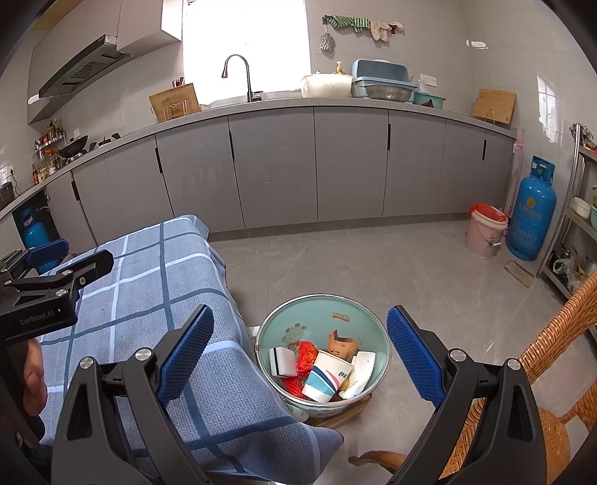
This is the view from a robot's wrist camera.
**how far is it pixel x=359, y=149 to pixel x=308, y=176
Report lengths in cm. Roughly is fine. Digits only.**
31

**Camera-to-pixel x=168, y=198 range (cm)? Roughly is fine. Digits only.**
116

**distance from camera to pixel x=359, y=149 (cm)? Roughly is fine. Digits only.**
111

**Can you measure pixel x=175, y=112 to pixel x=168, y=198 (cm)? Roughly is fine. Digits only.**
66

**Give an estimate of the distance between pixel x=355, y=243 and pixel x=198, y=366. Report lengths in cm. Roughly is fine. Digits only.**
116

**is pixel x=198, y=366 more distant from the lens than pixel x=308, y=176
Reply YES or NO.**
NO

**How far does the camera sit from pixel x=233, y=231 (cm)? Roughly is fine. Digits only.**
134

